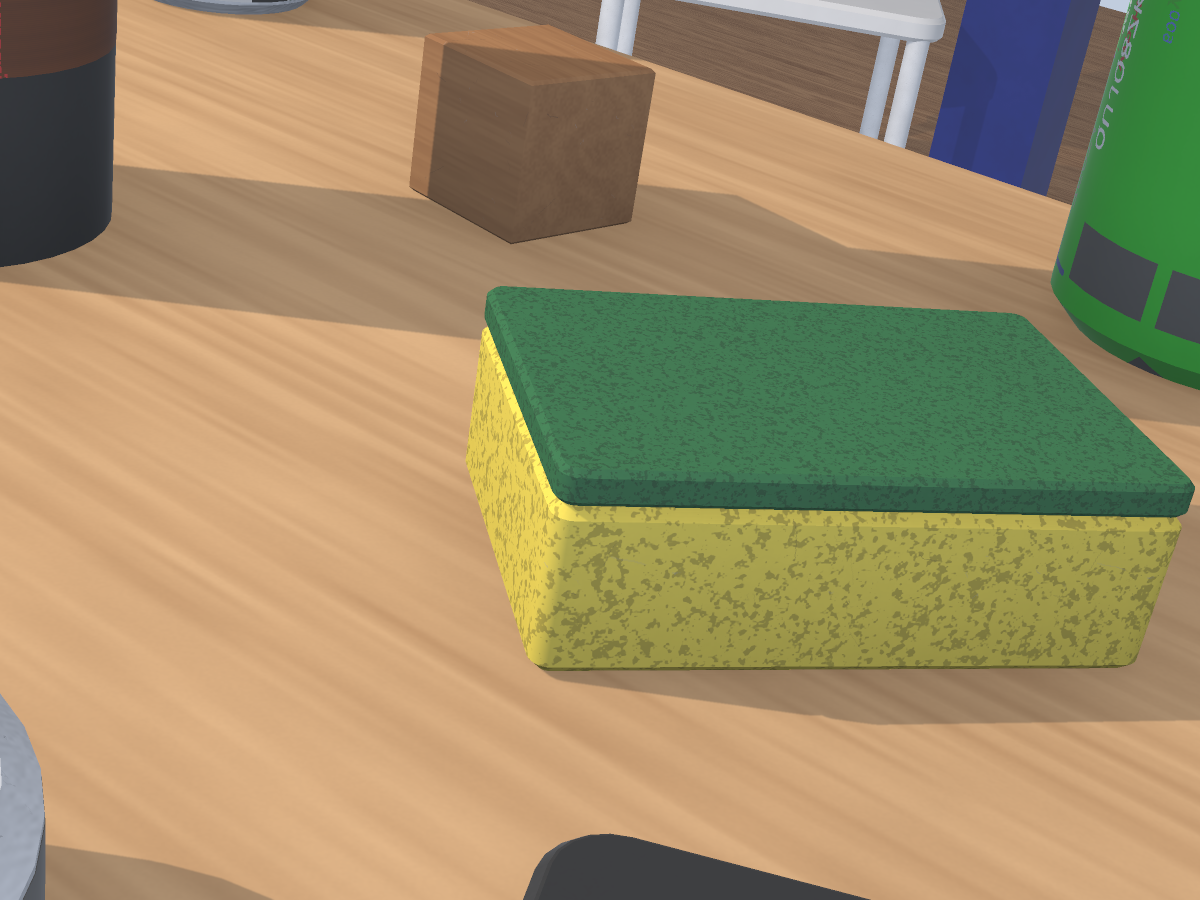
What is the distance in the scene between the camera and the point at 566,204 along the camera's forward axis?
425 mm

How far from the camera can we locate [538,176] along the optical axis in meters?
0.41

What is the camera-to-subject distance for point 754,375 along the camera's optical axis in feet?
0.94

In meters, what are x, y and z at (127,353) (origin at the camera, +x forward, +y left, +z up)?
(0.338, 0.090, 0.018)

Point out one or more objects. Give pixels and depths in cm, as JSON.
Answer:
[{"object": "sponge", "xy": [809, 487], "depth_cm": 25.6}]

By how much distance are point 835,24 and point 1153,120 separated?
6.006 ft

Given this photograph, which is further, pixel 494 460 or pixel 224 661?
pixel 494 460

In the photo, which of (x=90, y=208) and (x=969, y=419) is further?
(x=90, y=208)

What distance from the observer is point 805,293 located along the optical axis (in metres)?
0.42

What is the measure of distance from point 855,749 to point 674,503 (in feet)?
0.15

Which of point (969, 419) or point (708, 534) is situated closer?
point (708, 534)

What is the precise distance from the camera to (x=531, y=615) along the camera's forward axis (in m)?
0.26

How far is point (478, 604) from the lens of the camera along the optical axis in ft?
0.91

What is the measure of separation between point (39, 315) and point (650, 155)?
0.20 metres

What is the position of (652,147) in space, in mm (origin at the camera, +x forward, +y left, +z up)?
(504, -15, 86)

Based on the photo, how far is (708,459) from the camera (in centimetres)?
25.6

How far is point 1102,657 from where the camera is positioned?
285mm

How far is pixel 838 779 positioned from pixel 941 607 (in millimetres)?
36
